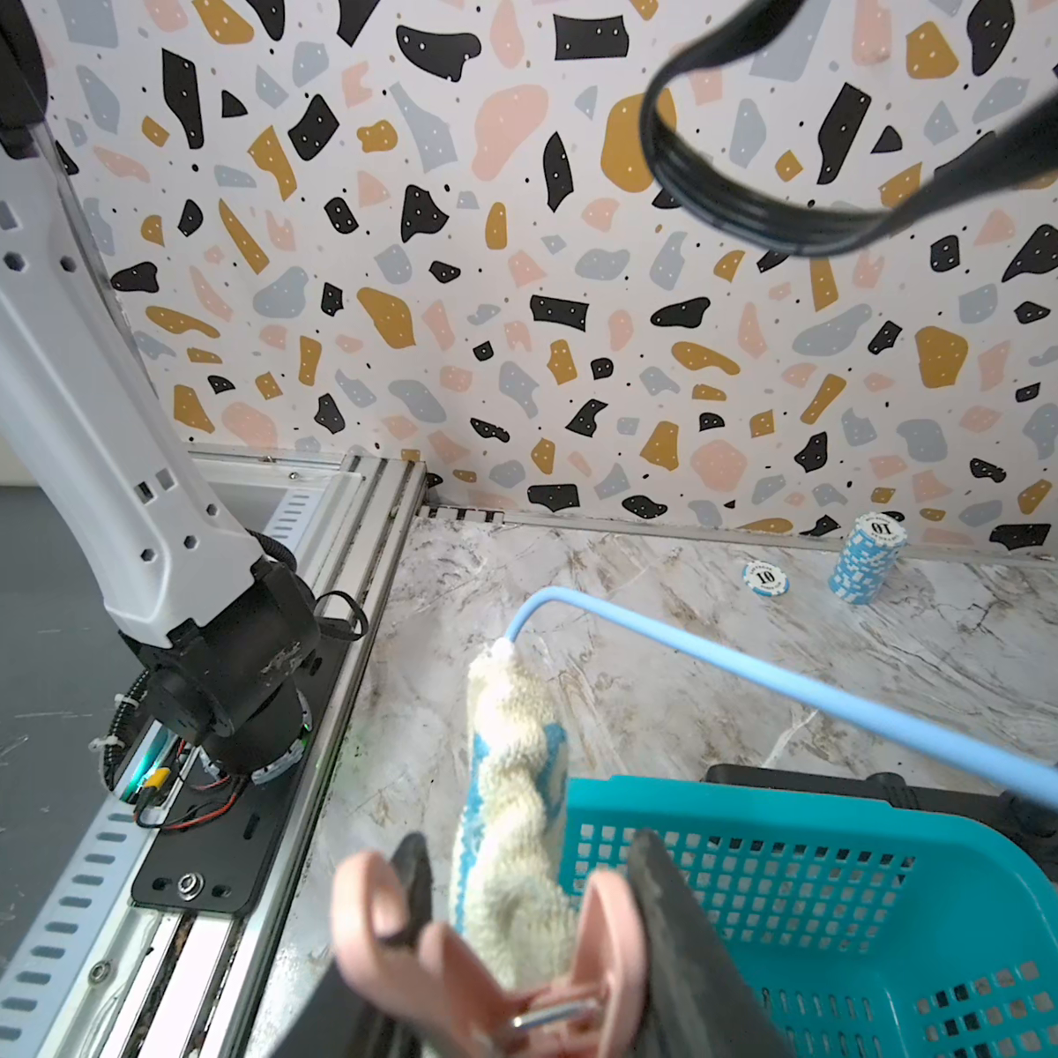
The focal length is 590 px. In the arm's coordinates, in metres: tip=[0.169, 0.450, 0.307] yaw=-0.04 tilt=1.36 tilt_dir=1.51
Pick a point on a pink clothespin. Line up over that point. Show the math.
Pink clothespin: at (430, 954)
Spot straight below the gripper: below the image
Gap right in the image ≈ -0.014 m
Gap up in the image ≈ -0.018 m (as if seen from straight overhead; perspective puts the point's pixel above the landing spot)
Image right, in the arm's axes = (cos(yaw), sin(yaw)) = (cos(-0.04), sin(-0.04)) = (0.999, -0.040)
Image up, in the arm's axes = (-sin(yaw), cos(yaw)) = (0.040, 0.999)
Move = gap right × image right + gap up × image up = -0.014 × (0.999, -0.040) + (-0.018) × (0.040, 0.999) = (-0.015, -0.017) m
Goal = tip + move = (0.169, 0.450) + (-0.015, -0.017) = (0.154, 0.433) m
Distance to move = √((-0.015)² + (-0.017)²) = 0.023 m
Lined up before moving (within 0.02 m)? 0.023 ≥ 0.02, so no
